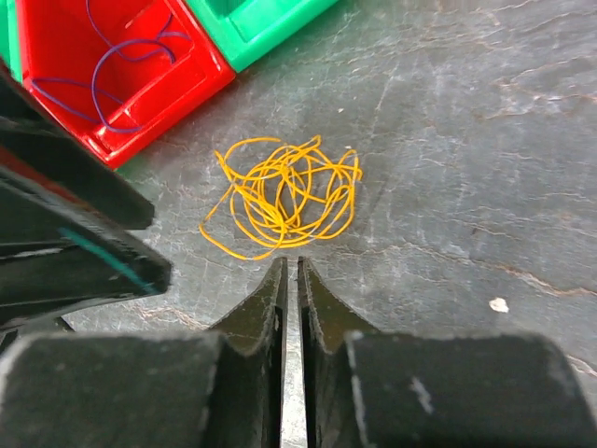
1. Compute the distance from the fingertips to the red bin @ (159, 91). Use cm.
My estimate: 15.8 cm.
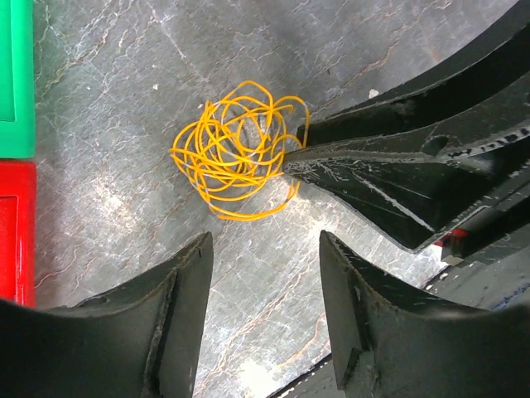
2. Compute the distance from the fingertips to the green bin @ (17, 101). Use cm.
My estimate: 12.0 cm.
